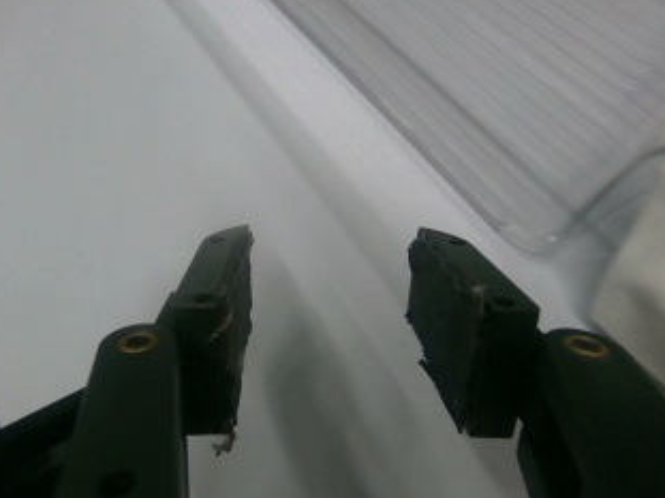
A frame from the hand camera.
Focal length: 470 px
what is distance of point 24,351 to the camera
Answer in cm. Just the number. 11.9
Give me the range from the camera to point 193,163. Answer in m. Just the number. 0.155
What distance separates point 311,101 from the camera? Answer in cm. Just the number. 17.2
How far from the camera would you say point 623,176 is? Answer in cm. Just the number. 16.1
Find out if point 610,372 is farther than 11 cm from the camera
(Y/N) N.
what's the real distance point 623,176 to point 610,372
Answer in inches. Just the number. 4.7
